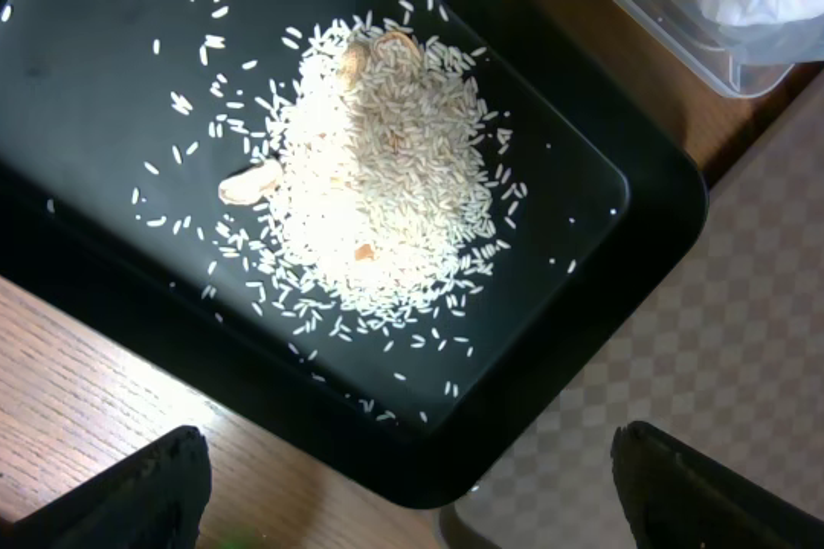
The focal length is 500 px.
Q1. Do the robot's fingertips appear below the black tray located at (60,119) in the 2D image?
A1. Yes.

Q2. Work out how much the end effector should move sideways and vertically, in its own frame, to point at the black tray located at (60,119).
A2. Left 13.6 cm, up 4.2 cm.

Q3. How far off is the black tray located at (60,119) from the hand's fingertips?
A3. ~19.2 cm.

